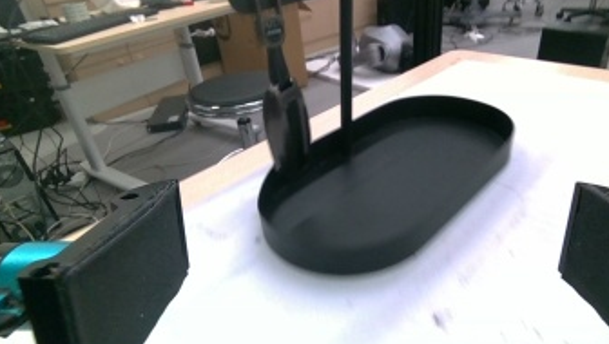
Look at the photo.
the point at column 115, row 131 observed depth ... 7.5 ft
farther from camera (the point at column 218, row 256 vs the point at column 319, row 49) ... the point at column 319, row 49
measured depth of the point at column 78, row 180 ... 5.8 ft
